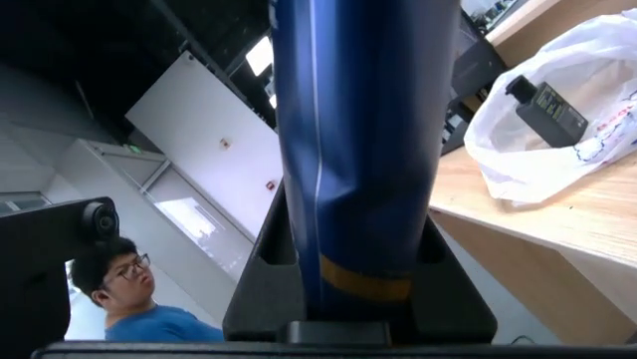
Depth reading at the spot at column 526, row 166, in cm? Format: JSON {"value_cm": 52.5}
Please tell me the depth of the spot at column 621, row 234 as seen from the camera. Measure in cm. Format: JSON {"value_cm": 34.8}
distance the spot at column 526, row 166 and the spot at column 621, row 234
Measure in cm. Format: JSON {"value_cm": 19.6}
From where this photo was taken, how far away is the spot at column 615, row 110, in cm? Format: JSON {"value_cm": 49.9}
